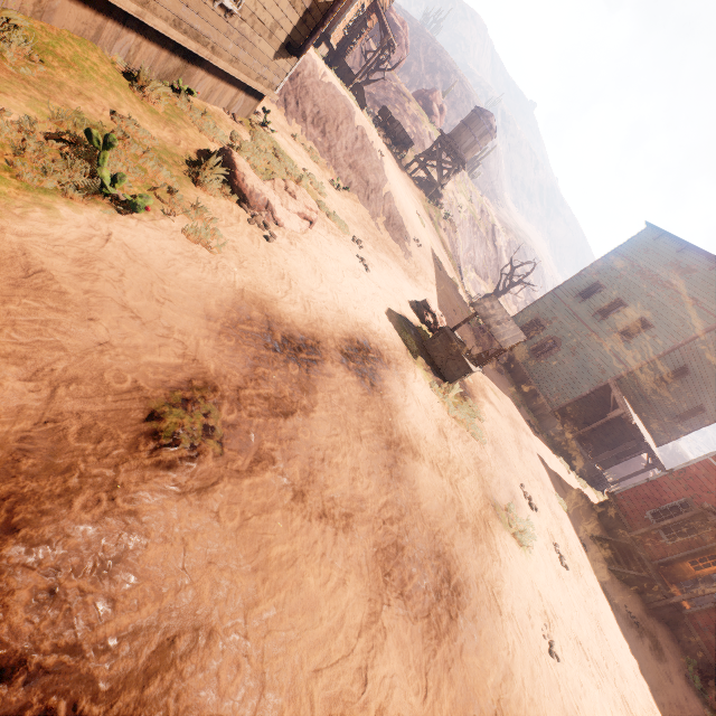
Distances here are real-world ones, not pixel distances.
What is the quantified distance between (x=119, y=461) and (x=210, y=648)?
135 centimetres

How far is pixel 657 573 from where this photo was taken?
43.3ft

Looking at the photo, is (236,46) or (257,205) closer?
(257,205)

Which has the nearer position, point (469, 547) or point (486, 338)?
point (469, 547)

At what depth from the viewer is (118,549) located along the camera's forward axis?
2.21m

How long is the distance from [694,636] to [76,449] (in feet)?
59.7

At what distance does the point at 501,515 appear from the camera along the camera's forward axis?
23.5 feet

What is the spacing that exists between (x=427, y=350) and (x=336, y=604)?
7992mm

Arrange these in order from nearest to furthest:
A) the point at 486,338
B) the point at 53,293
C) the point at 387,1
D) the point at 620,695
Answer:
the point at 53,293 → the point at 620,695 → the point at 486,338 → the point at 387,1

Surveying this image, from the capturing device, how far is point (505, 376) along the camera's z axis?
21.0 meters

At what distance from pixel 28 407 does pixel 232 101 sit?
31.6 ft

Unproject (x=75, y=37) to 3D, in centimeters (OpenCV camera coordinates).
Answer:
(-401, -455, 508)

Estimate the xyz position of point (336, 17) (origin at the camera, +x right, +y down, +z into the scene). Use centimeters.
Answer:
(-111, -1726, 1814)

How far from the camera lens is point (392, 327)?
30.5 ft

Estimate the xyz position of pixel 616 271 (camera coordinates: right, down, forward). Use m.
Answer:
(15.23, -5.10, 21.05)

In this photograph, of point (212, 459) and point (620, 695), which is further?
point (620, 695)

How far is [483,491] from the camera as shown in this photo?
725 centimetres

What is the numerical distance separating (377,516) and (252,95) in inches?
420

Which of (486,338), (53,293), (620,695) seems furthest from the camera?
(486,338)

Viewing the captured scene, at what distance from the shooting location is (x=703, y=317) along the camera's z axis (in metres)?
16.5

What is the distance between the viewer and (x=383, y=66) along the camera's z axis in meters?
39.9

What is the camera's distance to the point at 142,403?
2883 millimetres

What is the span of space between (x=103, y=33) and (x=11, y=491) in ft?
22.4
